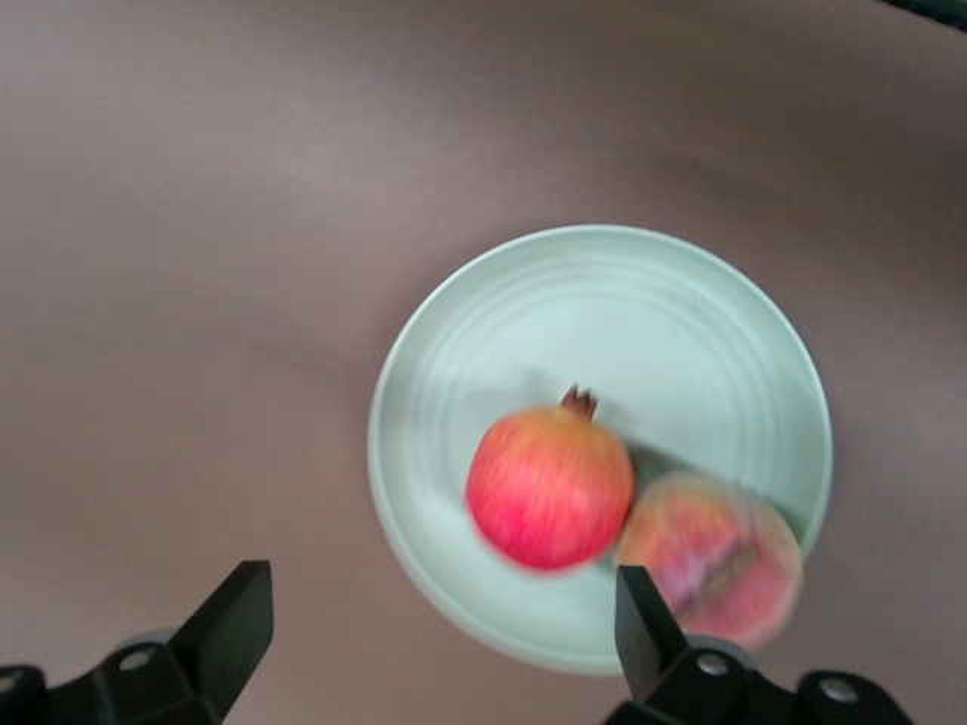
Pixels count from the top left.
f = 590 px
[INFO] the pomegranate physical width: 79 millimeters
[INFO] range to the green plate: 309 millimeters
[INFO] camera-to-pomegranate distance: 255 millimeters
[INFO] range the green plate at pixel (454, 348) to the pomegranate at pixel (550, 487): 94 millimeters
